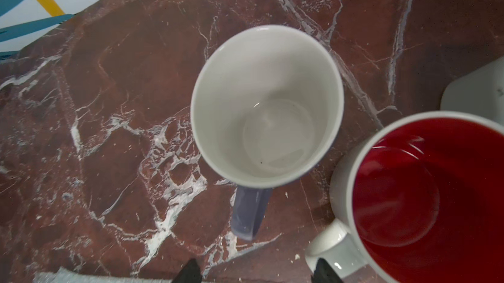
> With pixel x growing to the right, is the gripper's x-coordinate larger or smaller than the red mug near (441, 190)'s in the camera image?
smaller
> To turn away from the white mug near (338, 245), should the wrist camera pan left or right?
left
> Turn the image a quarter turn anticlockwise: which of the white mug near (338, 245) or the red mug near (441, 190) is then nearer the left-hand edge?
the red mug
> If the red mug near (441, 190) were exchanged with the white mug near (338, 245), would the red mug near (441, 190) have to travel rightward in the camera's view?
no
> Treating the picture as a map oriented with south at the top, which is further south: the red mug near (441, 190) or the white mug near (338, 245)?
the red mug
